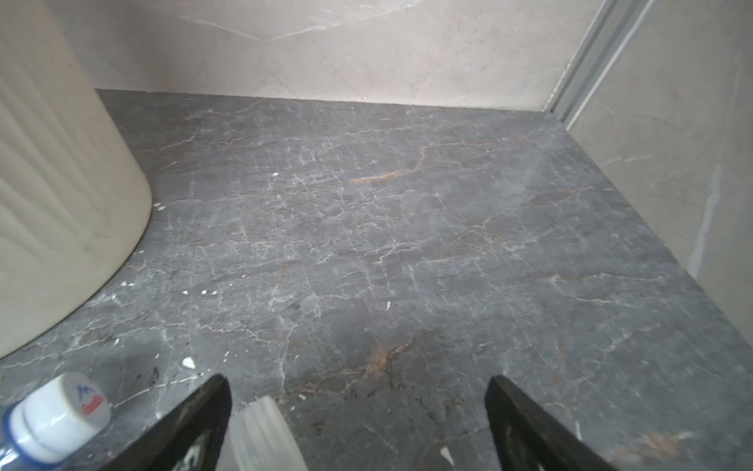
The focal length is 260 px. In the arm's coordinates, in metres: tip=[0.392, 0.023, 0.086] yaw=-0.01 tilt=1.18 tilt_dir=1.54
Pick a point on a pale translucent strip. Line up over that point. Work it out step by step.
Pale translucent strip: at (261, 432)
Going straight down, the gripper lands at: (351, 420)
Error right in the picture: about -0.039 m
Error up in the picture: about -0.009 m
Picture right, in the arm's axes = (cos(yaw), sin(yaw)) = (cos(-0.01), sin(-0.01)) = (1.000, -0.010)
Picture up, in the arm's axes = (-sin(yaw), cos(yaw)) = (0.010, 1.000)
Move = error right * picture right + error up * picture up = -0.039 * (1.000, -0.010) + (-0.009) * (0.010, 1.000) = (-0.039, -0.009) m
Goal = tip + move = (0.392, 0.023) + (-0.039, -0.009) = (0.353, 0.014) m
Length of the move = sqrt((-0.039)^2 + (-0.009)^2) = 0.040 m
Already lined up (within 0.02 m)? 0.040 >= 0.02, so no
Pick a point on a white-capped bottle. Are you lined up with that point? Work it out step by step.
White-capped bottle: at (61, 416)
Going straight down, the gripper lands at: (351, 420)
Error right in the picture: about -0.129 m
Error up in the picture: about -0.002 m
Picture right, in the arm's axes = (cos(yaw), sin(yaw)) = (cos(-0.01), sin(-0.01)) = (1.000, -0.010)
Picture up, in the arm's axes = (-sin(yaw), cos(yaw)) = (0.010, 1.000)
Move = error right * picture right + error up * picture up = -0.129 * (1.000, -0.010) + (-0.002) * (0.010, 1.000) = (-0.129, -0.001) m
Goal = tip + move = (0.392, 0.023) + (-0.129, -0.001) = (0.263, 0.022) m
Length of the move = sqrt((-0.129)^2 + (-0.001)^2) = 0.129 m
Lined up (within 0.02 m)? 0.129 >= 0.02, so no
